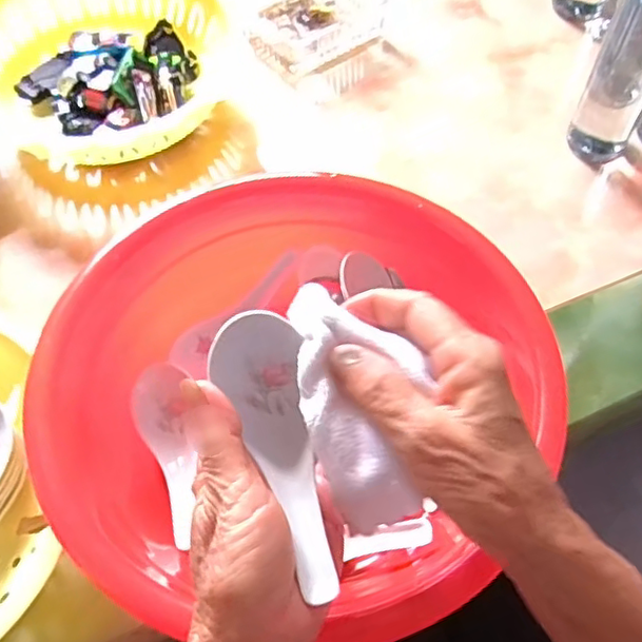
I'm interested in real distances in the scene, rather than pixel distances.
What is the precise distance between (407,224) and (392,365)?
0.659 feet

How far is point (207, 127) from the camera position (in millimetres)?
616

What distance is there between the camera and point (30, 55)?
64.5 centimetres

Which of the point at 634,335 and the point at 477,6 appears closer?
the point at 634,335

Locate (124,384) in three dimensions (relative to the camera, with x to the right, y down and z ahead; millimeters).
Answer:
(-126, 43, 425)

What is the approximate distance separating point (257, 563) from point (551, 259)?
395 millimetres

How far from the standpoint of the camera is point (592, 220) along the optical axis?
56.5cm

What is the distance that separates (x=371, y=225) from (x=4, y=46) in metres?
0.407

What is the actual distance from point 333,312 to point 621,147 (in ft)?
1.461

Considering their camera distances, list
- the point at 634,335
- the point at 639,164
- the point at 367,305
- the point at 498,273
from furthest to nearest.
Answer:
the point at 639,164, the point at 634,335, the point at 498,273, the point at 367,305

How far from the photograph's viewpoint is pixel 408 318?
28.2cm

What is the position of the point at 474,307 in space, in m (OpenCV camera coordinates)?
(0.104, -0.008, 0.428)

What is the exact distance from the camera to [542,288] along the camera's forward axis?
1.716 ft

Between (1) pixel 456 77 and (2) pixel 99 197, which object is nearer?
(2) pixel 99 197

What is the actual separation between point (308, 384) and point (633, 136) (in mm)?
483

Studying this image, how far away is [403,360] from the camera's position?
27.3 centimetres

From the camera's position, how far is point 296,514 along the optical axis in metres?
0.273

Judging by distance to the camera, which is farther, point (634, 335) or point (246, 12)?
point (246, 12)

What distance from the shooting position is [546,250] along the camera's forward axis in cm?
54.2

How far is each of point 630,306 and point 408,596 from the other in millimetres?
315

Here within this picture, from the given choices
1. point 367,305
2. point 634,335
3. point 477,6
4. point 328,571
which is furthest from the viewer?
point 477,6

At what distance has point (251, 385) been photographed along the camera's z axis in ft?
0.959

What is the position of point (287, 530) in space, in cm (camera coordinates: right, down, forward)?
(-1.4, 8.9, 26.3)
